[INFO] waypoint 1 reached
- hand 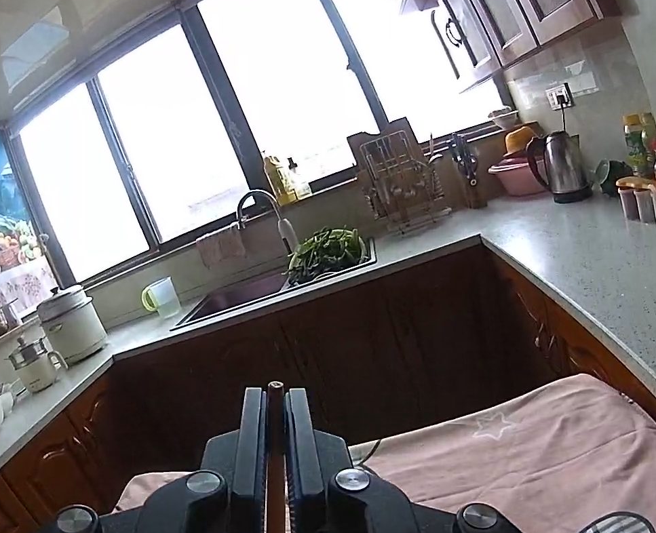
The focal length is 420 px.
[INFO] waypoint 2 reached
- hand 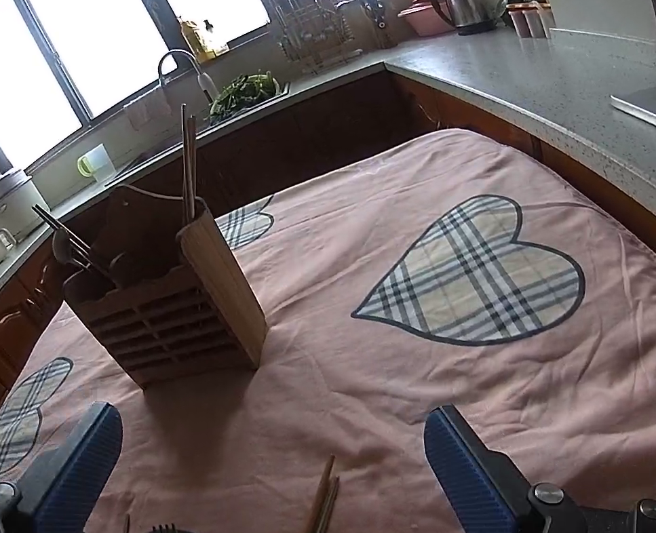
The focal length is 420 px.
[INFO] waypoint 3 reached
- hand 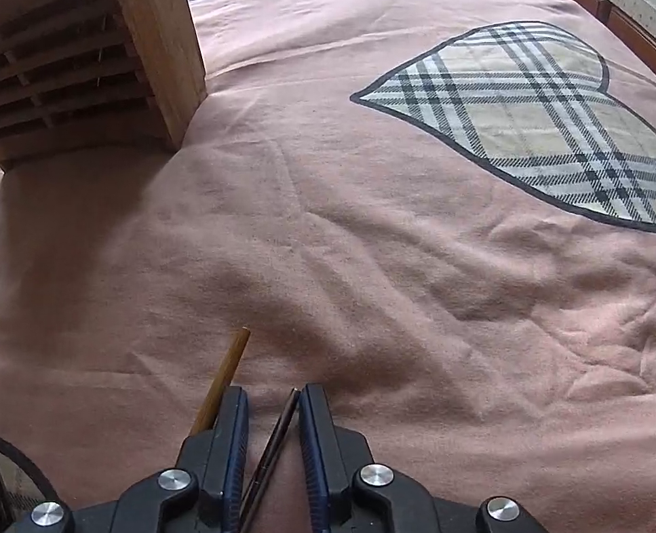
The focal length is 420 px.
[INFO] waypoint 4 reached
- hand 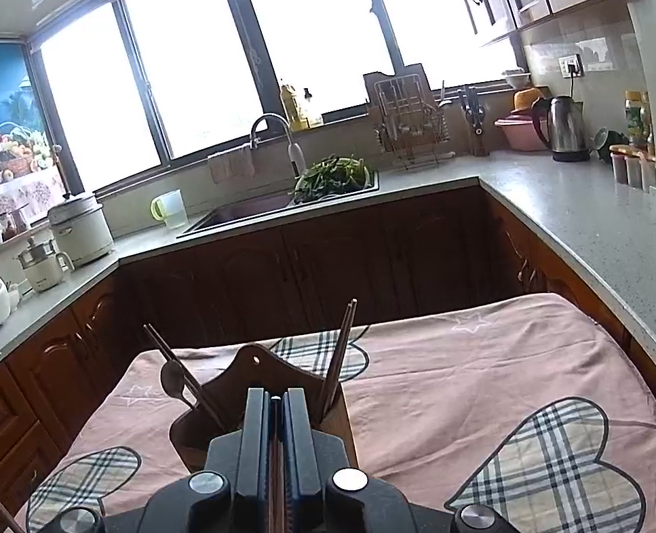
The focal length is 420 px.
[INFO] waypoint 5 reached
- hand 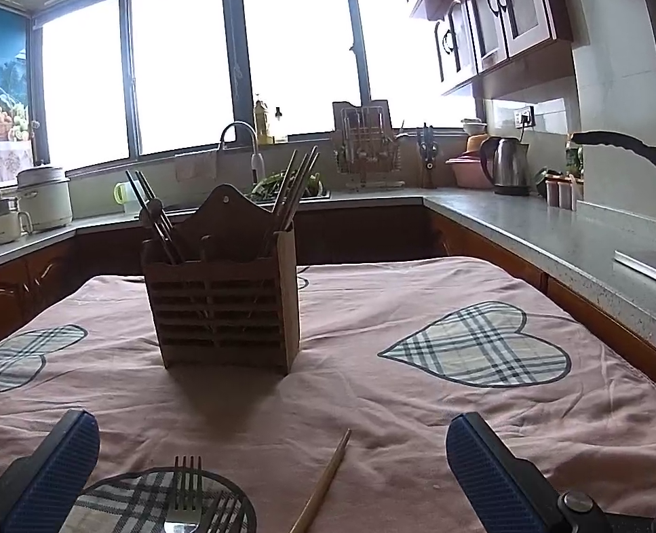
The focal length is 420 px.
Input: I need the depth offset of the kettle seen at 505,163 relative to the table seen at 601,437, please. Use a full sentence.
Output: Along the optical axis, the kettle seen at 505,163 is offset behind the table seen at 601,437 by 1.26 meters.
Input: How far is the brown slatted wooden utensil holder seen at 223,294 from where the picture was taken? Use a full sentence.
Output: From the look of it, the brown slatted wooden utensil holder seen at 223,294 is 0.40 meters from the camera.
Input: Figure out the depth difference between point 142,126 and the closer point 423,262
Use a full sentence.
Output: Point 142,126 is more remote from the camera than point 423,262 by 1.43 meters.
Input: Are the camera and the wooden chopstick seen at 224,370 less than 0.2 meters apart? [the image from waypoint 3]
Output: Yes.
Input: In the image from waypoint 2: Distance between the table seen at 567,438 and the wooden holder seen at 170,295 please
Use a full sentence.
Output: The distance of the table seen at 567,438 from the wooden holder seen at 170,295 is about 0.30 meters.
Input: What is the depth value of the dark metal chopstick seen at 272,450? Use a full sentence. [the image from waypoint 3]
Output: The range from the camera to the dark metal chopstick seen at 272,450 is 0.11 meters.
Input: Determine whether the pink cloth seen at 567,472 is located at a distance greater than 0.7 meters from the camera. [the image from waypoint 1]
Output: No.
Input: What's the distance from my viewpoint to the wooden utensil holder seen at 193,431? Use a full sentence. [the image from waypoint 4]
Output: In camera coordinates, the wooden utensil holder seen at 193,431 has a depth of 0.35 meters.
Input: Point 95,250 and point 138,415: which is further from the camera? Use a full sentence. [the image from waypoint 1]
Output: Between point 95,250 and point 138,415, the more distant from the lens is point 95,250.
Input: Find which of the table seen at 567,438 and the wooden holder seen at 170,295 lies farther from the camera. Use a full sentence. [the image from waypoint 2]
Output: Given the table seen at 567,438 and the wooden holder seen at 170,295, the farther one from the lens is the wooden holder.
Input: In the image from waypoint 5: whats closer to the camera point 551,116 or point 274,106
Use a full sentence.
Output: Between point 274,106 and point 551,116, the nearer to the camera turns out to be point 551,116.
